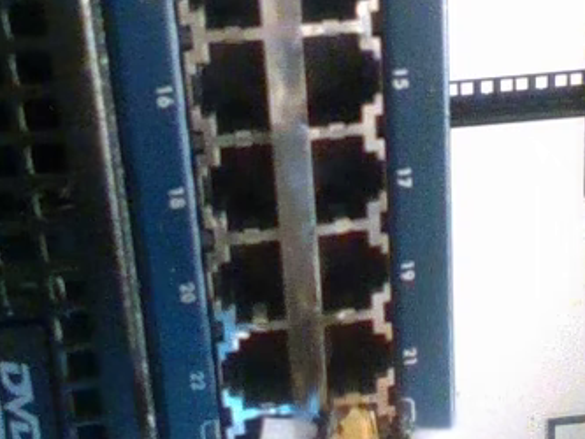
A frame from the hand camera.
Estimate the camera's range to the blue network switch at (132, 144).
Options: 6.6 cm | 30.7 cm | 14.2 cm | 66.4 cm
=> 14.2 cm
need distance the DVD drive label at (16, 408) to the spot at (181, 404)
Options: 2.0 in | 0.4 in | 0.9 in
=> 0.9 in
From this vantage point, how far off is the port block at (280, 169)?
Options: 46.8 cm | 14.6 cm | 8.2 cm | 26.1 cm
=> 14.6 cm
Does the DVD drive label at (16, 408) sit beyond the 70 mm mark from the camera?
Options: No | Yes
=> Yes
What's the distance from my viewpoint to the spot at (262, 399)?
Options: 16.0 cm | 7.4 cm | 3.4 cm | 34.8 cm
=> 16.0 cm
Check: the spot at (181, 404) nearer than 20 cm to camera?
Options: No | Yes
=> Yes
